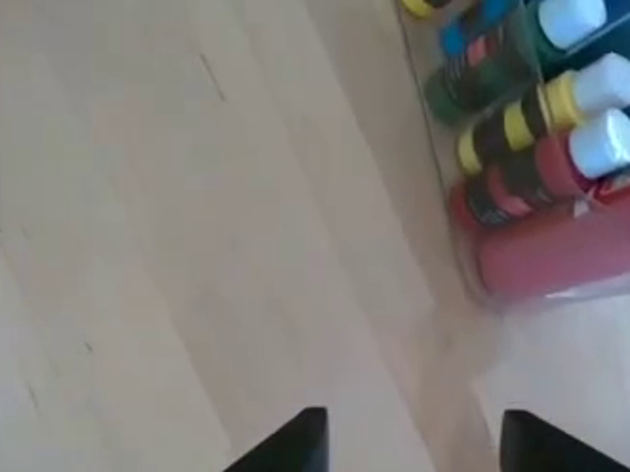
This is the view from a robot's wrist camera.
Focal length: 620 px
Answer left or right: which side of the hand is the white cap at <606, 145> on in the photo?
=> Right.
Would the gripper be moving away from the bottle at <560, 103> if it traveled left? True or false?
=> True.
Should the gripper move up or down in the image if it needs to get away from the bottle?
=> Down.
